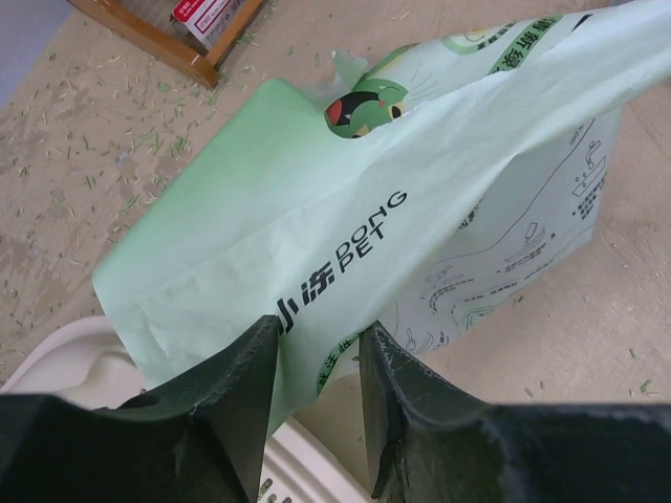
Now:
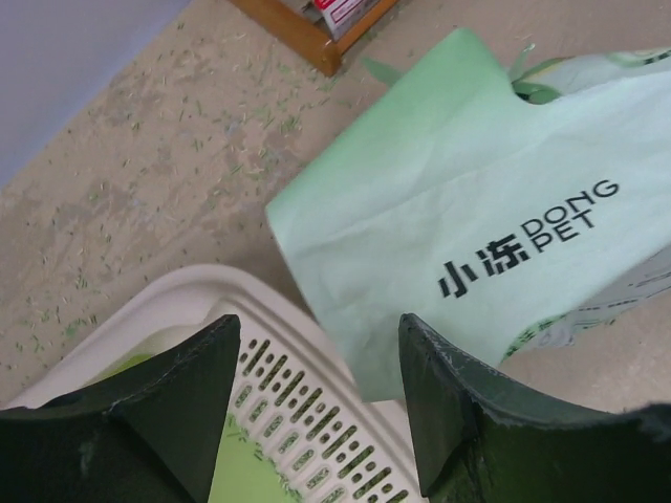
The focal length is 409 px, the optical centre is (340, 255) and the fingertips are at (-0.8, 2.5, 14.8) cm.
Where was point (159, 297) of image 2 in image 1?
[48, 357]
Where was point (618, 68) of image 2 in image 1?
[454, 57]
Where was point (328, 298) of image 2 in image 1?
[157, 350]
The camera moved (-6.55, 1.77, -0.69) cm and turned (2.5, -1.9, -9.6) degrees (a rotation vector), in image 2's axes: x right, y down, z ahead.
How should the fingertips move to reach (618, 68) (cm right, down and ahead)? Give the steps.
In image 1: (454, 57)
Lens distortion: small
With the camera's turn undone = (454, 57) rotated by (-2.5, 1.9, 9.6) degrees = (496, 99)
Disparity in x = 496 − 618 = -122 px
Pixels from centre = 496 − 340 = 156 px
Depth = (focal length × move right − pixels from centre × move ahead) ÷ disparity = (409 × (-6.55) − 156 × (-0.69)) ÷ (-122) = (-2678.95 − (-107.64)) ÷ (-122) = -2571.31 ÷ (-122) = 21.1 cm
Right of the camera ≈ 14.5 cm
Down from the camera ≈ -9.8 cm
Offset = (right, down, depth) − fingertips = (14.5, -9.8, 21.1) − (-0.8, 2.5, 14.8) = (15.3, -12.3, 6.3) cm
Between the fingers? no
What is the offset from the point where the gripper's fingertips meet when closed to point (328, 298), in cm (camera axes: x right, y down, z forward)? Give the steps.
In image 1: (157, 350)
Lens distortion: small
With the camera's turn undone = (157, 350) rotated by (-2.5, 1.9, 9.6) degrees = (157, 337)
Disparity in x = 157 − 328 = -171 px
Pixels from centre = 157 − 340 = -183 px
Depth = (focal length × move right − pixels from centre × move ahead) ÷ disparity = (409 × (-6.55) − (-183) × (-0.69)) ÷ (-171) = (-2678.95 − 126.27) ÷ (-171) = -2805.22 ÷ (-171) = 16.4 cm
Right of the camera = (x − centre x) × depth ÷ focal length = (328 − 340) × 16.4 ÷ 409 = -0.5 cm
Down from the camera = (y − centre y) × depth ÷ focal length = (298 − 255) × 16.4 ÷ 409 = 1.7 cm
Offset = (right, down, depth) − fingertips = (-0.5, 1.7, 16.4) − (-0.8, 2.5, 14.8) = (0.3, -0.8, 1.6) cm
Between the fingers? no
